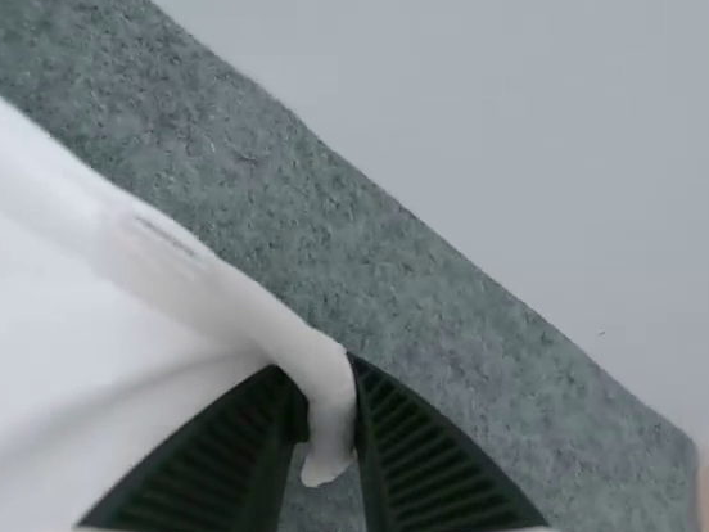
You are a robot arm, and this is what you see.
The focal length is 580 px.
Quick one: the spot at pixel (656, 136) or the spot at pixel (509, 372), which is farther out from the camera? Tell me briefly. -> The spot at pixel (509, 372) is further.
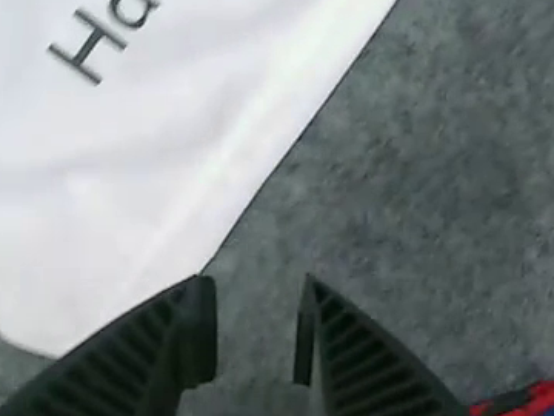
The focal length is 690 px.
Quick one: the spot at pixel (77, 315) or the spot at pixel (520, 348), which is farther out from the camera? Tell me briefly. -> The spot at pixel (520, 348) is further.
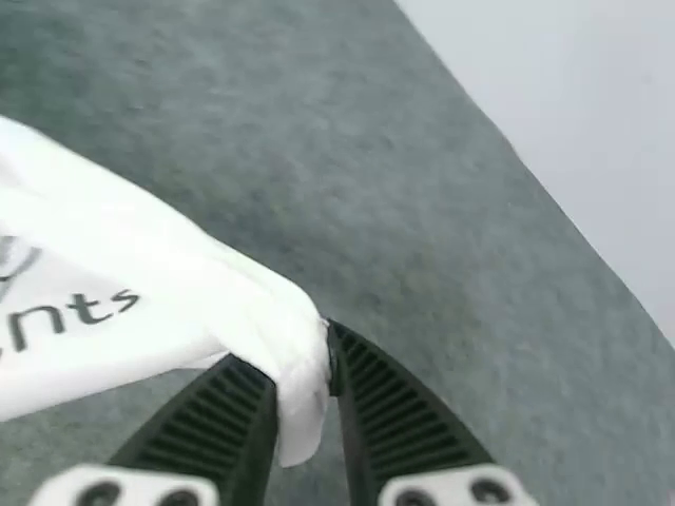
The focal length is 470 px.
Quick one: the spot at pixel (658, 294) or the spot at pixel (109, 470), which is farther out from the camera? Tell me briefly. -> The spot at pixel (658, 294) is further.
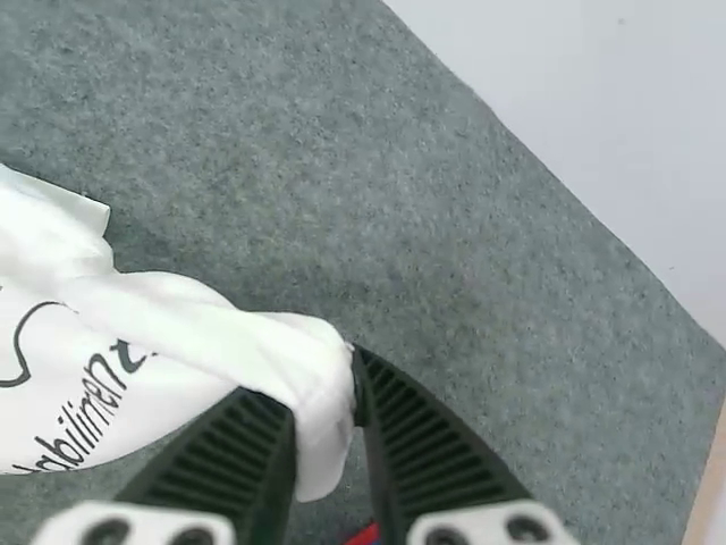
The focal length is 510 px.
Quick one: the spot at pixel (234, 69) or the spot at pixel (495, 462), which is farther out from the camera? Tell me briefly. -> The spot at pixel (234, 69) is further.
